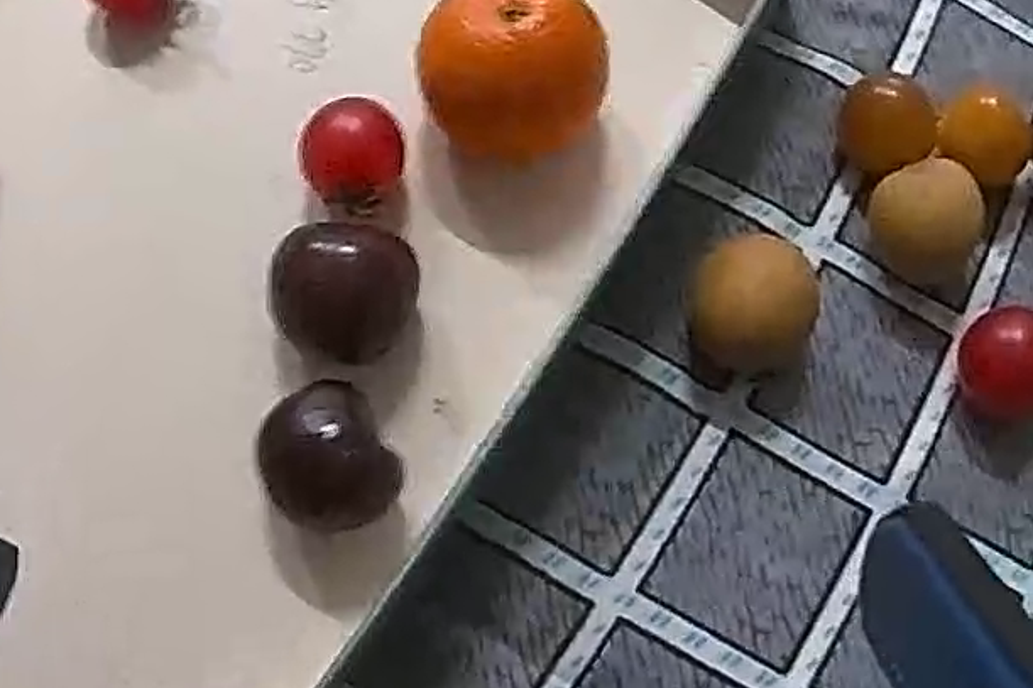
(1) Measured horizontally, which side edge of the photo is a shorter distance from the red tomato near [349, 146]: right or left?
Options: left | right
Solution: left
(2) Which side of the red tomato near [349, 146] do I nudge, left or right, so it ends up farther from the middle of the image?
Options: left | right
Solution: right
